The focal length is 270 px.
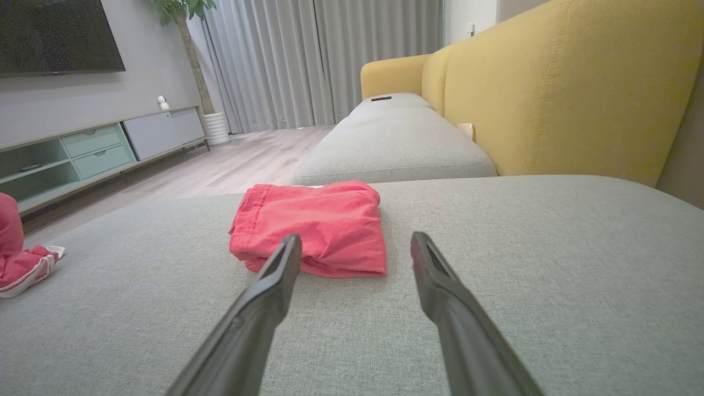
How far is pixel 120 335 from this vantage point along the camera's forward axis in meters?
0.241

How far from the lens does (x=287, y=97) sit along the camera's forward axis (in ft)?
12.407

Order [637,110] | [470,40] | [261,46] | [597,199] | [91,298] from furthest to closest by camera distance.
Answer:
1. [261,46]
2. [470,40]
3. [637,110]
4. [597,199]
5. [91,298]

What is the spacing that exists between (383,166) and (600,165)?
46.9 cm

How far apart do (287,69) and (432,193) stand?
388.5 centimetres

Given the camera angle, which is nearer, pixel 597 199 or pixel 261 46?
pixel 597 199

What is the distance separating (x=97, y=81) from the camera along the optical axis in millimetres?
2183

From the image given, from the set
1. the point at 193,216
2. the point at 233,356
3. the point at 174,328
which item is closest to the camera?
the point at 233,356

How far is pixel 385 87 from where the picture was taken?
9.006 feet

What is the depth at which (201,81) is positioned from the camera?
3134 mm

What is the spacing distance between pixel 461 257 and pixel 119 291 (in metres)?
0.370

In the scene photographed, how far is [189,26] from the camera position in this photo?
3.175 metres

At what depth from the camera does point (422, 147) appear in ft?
2.450

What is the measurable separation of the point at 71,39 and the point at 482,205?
309.2 cm

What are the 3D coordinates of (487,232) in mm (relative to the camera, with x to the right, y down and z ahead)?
(151, 14, 302)

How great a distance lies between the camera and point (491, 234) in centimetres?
29.9

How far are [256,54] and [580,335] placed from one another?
4331 mm

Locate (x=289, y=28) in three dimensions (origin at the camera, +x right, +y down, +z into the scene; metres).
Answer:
(-0.806, -2.423, 3.378)

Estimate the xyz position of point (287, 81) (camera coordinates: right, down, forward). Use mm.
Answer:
(-885, -1894, 3682)

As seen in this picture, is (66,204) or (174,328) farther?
(66,204)

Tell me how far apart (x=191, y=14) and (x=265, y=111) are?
135.2 centimetres

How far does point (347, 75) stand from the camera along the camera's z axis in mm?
3569

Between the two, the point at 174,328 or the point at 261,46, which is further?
the point at 261,46
